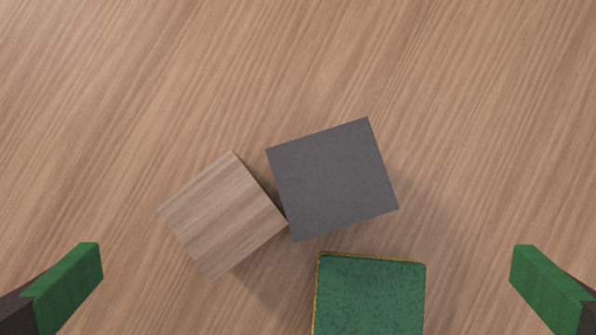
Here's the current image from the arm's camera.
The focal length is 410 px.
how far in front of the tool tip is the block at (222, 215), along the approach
9.4 centimetres
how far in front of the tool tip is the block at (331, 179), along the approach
9.2 centimetres
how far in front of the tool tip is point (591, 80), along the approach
17.3 centimetres
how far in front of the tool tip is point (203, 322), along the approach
11.4 centimetres
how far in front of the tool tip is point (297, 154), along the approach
9.6 centimetres
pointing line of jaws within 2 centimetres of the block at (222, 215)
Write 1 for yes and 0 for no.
0
